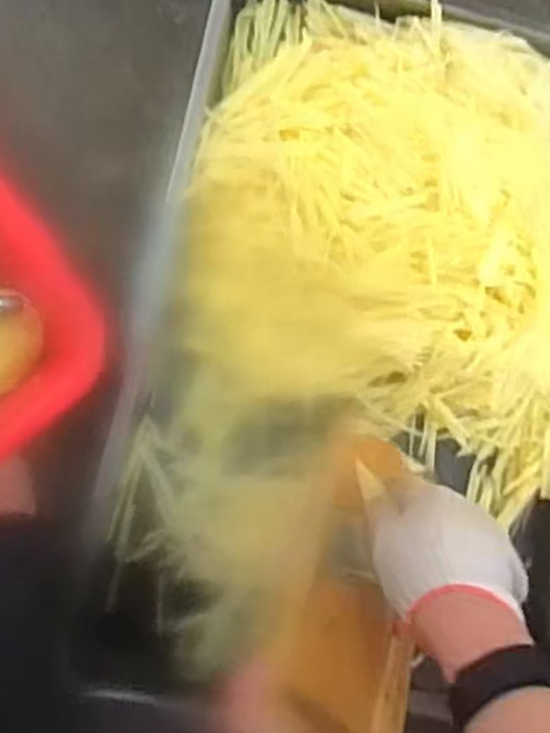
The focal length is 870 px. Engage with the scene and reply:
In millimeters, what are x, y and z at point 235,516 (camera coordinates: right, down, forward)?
(-31, 113, 663)

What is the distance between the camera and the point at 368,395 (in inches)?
26.77

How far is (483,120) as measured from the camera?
25.49 inches

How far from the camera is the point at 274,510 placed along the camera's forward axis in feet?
2.179

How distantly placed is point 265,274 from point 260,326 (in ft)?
0.128

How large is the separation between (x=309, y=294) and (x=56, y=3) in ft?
0.962

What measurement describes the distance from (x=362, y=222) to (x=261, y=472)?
0.202 m

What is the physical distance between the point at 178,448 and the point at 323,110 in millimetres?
273

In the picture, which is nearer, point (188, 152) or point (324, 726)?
point (324, 726)

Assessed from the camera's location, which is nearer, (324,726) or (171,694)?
(324,726)

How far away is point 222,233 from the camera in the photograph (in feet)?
2.083

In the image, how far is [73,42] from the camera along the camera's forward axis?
0.644m

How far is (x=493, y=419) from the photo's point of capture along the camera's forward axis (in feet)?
2.303

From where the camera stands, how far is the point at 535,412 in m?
0.697

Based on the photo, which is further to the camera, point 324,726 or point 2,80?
point 2,80

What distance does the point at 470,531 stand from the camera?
1.712ft

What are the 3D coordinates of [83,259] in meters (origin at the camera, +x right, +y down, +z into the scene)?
(-0.141, -0.079, 0.624)

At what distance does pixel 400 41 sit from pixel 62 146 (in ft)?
0.871

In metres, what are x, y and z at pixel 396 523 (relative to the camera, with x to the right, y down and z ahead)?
(0.073, 0.095, 0.540)

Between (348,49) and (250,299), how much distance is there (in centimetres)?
19.8

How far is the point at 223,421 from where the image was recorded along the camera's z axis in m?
0.662
